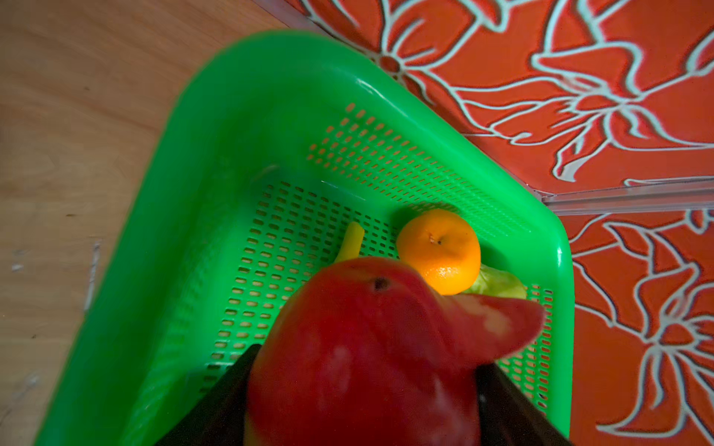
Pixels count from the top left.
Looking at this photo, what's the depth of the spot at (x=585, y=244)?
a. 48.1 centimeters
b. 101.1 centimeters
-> a
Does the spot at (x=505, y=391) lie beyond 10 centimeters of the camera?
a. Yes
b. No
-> b
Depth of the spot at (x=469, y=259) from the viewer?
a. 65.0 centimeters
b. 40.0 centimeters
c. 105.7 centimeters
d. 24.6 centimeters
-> d
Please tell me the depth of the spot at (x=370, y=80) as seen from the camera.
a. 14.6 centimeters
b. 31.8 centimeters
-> a
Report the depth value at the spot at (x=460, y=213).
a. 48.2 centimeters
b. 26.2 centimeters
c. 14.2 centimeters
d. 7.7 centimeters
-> b
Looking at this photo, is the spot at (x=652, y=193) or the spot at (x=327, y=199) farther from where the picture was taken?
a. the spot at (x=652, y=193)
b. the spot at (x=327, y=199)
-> a
